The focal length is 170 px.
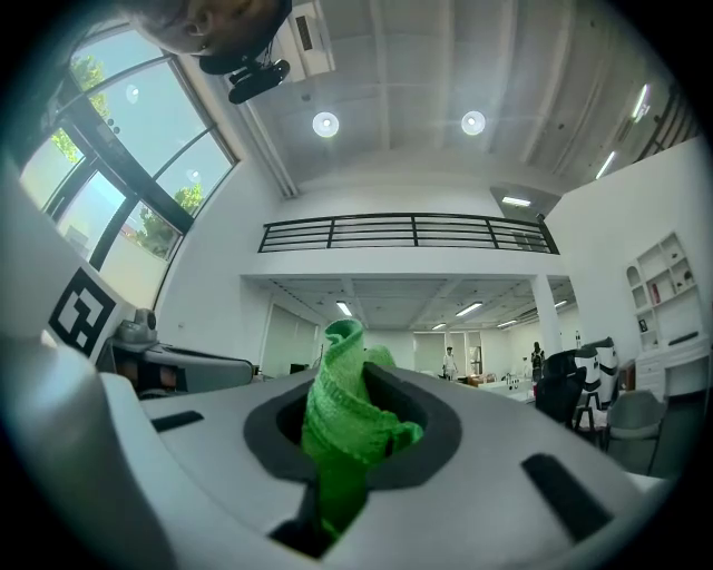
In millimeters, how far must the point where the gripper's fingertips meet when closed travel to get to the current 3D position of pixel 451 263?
2577

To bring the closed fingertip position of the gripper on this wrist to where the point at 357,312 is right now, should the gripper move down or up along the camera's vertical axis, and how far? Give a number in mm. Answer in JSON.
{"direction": "down", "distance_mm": 853}

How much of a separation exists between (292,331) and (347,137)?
5.431 metres

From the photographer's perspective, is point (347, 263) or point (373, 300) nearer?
point (347, 263)

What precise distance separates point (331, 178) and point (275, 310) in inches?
136.35

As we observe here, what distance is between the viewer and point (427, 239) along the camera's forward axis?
2701 millimetres

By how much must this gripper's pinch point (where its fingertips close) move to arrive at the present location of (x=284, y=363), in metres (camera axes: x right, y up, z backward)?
(-1.989, -2.228, -4.166)

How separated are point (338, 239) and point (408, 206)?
1571 millimetres

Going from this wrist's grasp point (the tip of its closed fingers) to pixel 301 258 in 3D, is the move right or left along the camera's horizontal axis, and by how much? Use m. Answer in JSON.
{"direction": "left", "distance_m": 0.879}

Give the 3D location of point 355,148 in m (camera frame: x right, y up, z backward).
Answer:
(0.008, 3.351, -3.558)

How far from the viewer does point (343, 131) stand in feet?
10.464

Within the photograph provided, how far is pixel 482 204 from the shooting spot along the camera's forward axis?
115.43 inches

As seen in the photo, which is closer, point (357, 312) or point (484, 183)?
point (484, 183)

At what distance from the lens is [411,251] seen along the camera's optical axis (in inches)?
94.92

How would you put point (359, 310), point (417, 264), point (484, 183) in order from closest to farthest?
point (417, 264), point (484, 183), point (359, 310)

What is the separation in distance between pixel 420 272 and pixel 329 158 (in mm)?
3782

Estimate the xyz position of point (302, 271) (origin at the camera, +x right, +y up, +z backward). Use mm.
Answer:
(-831, 180, -2564)

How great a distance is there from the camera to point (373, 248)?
251.9 centimetres

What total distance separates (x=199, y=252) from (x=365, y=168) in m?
3.684

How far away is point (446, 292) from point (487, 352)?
14.878 ft

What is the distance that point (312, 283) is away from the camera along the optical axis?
349.6 centimetres

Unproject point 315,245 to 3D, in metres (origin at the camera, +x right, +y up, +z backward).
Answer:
(-0.722, 0.675, -2.976)

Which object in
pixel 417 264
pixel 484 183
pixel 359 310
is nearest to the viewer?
pixel 417 264

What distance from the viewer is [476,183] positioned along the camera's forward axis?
3.100 m

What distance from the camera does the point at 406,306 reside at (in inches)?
168.12

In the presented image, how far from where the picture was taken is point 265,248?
10.403 ft
